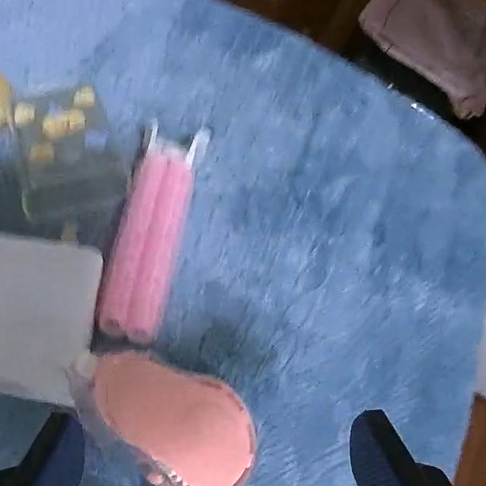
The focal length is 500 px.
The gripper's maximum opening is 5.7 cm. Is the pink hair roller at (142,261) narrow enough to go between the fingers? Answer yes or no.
yes
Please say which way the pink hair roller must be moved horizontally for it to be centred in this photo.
right
